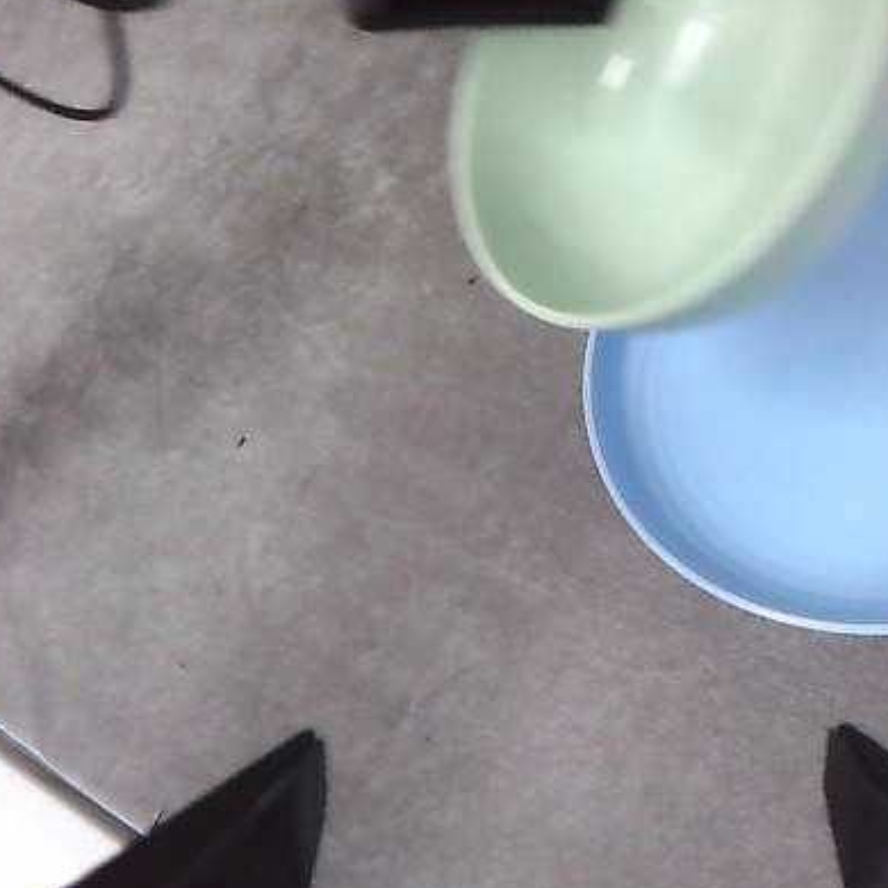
In the photo, the green bowl at [661, 155] is found to the right of the gripper.
In the wrist camera image, pointing straight at the green bowl at [661, 155] requires the gripper to move up.
From the lens, the green bowl at [661, 155] is about 30 cm away.
